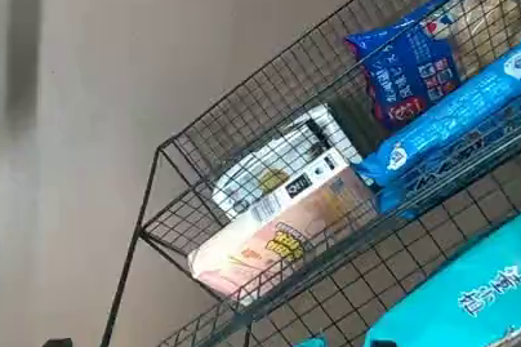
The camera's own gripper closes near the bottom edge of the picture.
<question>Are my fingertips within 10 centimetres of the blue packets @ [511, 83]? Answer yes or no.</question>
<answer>no</answer>
